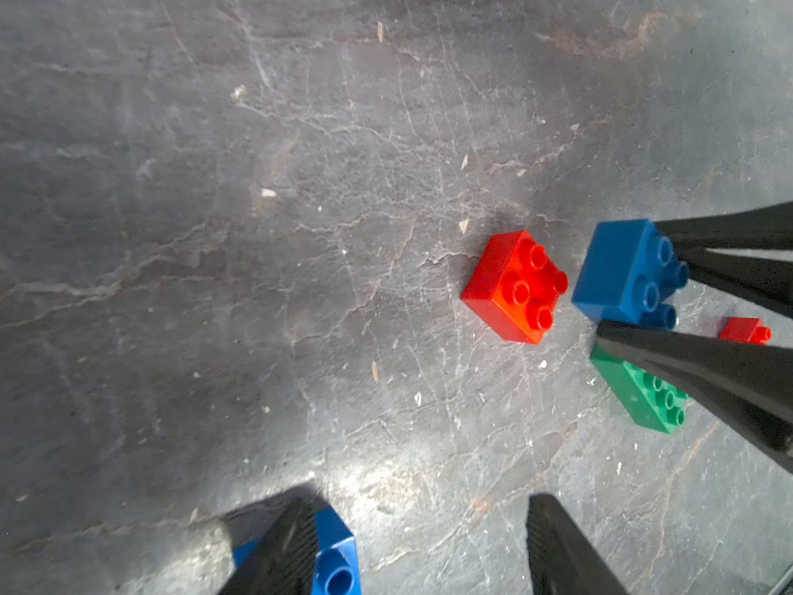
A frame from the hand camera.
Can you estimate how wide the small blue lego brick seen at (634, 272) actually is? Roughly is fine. 3 cm
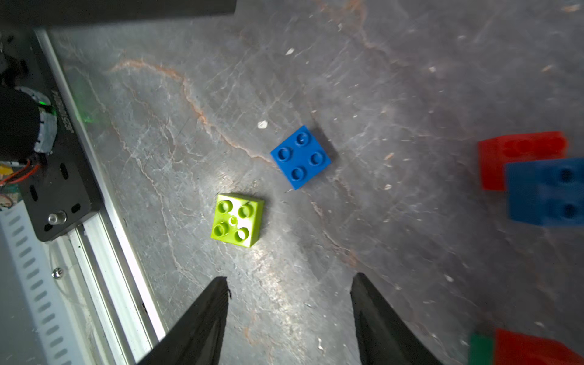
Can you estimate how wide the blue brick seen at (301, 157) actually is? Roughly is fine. 3 cm
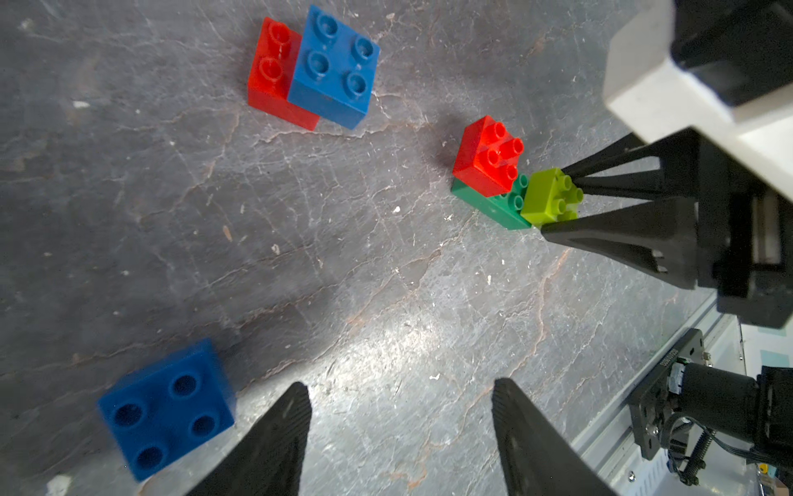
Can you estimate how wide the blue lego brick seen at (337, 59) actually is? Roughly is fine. 3 cm
